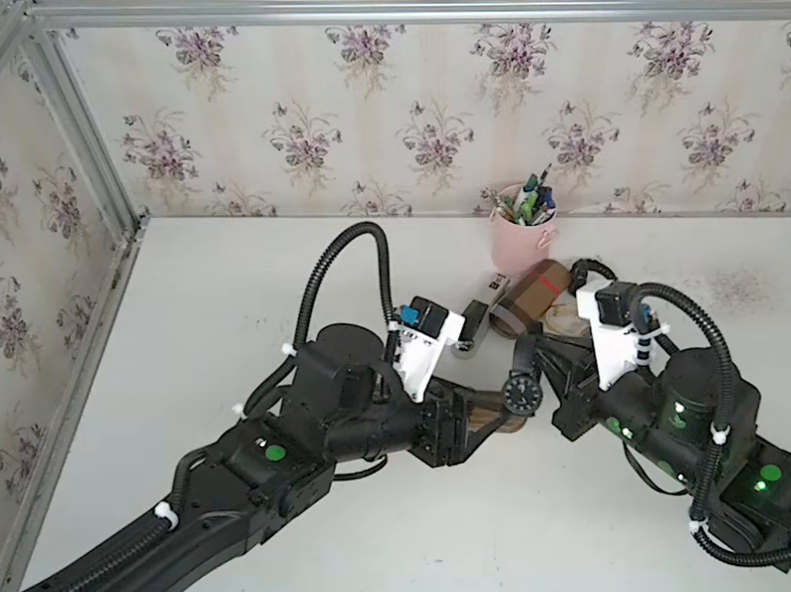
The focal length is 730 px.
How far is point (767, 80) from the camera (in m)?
1.08
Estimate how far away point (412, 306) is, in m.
0.67
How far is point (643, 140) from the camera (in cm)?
115.4
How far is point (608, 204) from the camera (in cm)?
125.6
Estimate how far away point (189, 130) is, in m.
1.12
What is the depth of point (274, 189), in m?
1.20
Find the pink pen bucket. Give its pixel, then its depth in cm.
(517, 248), 108.7 cm
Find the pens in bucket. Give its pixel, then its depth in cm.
(534, 203), 107.0 cm
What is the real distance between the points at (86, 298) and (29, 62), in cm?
35.7
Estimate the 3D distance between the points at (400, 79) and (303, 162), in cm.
22.4
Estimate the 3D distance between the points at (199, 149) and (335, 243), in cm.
69.1
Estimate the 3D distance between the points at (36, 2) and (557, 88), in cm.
70.9
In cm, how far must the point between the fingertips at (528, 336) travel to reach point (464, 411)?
11.1
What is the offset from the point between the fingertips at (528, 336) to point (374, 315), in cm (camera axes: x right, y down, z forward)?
-14.5, -2.3, -6.0
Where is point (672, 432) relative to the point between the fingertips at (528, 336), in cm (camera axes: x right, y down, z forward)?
9.8, 6.5, -14.7
